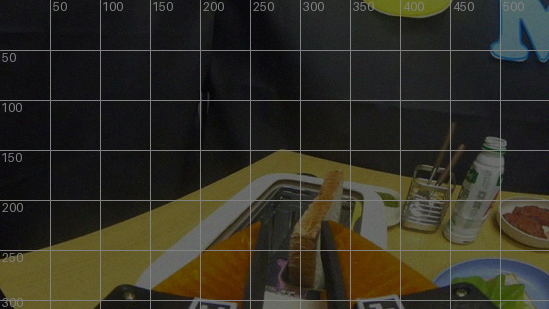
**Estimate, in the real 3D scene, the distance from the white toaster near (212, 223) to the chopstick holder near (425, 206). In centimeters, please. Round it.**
37 centimetres.

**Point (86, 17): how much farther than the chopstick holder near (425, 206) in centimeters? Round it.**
7 centimetres.

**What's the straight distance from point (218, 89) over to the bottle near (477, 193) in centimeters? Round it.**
80 centimetres.

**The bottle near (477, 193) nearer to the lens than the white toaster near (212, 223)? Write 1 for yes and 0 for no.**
0

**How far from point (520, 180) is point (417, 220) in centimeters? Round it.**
47 centimetres.

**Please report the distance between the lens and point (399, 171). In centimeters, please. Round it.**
74 centimetres.

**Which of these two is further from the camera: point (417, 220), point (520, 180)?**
Point (520, 180).

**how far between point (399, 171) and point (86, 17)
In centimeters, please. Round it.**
92 centimetres.

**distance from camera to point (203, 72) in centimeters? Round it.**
87 centimetres.

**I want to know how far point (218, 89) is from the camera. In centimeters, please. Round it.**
91 centimetres.

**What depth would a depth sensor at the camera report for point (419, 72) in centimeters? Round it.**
65 centimetres.

